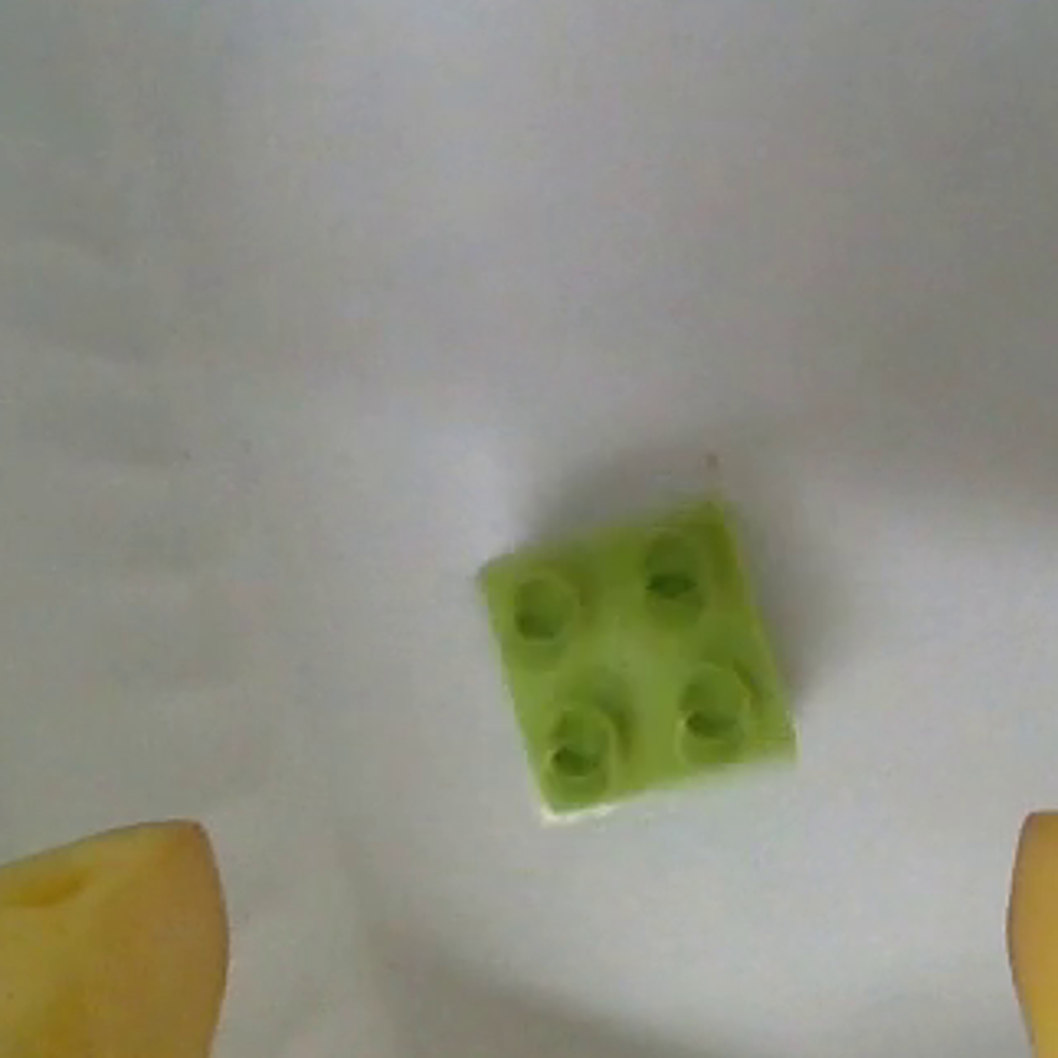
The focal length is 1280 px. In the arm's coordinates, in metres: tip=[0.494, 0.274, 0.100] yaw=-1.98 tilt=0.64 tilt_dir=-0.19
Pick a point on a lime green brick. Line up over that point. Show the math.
Lime green brick: at (637, 660)
Going straight down, the gripper lands at: (683, 797)
Offset right in the image ≈ -0.005 m
Offset up in the image ≈ 0.015 m
Image right, in the arm's axes = (cos(yaw), sin(yaw)) = (cos(-1.98), sin(-1.98)) = (-0.398, -0.917)
Image up, in the arm's axes = (-sin(yaw), cos(yaw)) = (0.917, -0.398)
Move = offset right × image right + offset up × image up = -0.005 × (-0.398, -0.917) + 0.015 × (0.917, -0.398) = (0.016, -0.001) m
New position = tip + move = (0.494, 0.274) + (0.016, -0.001) = (0.510, 0.273) m
Distance to move = √(0.016² + (-0.001)²) = 0.016 m
Lined up before the move (within 0.02 m)? 0.016 < 0.02, so yes
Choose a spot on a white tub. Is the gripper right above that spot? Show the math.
White tub: at (198, 103)
Going straight down, the gripper lands at: (683, 797)
Offset right in the image ≈ -0.073 m
Offset up in the image ≈ 0.097 m
Image right, in the arm's axes = (cos(yaw), sin(yaw)) = (cos(-1.98), sin(-1.98)) = (-0.398, -0.917)
Image up, in the arm's axes = (-sin(yaw), cos(yaw)) = (0.917, -0.398)
Move = offset right × image right + offset up × image up = -0.073 × (-0.398, -0.917) + 0.097 × (0.917, -0.398) = (0.118, 0.028) m
New position = tip + move = (0.494, 0.274) + (0.118, 0.028) = (0.612, 0.302) m
Distance to move = √(0.118² + 0.028²) = 0.121 m
Lined up (within 0.02 m)? 0.121 ≥ 0.02, so no
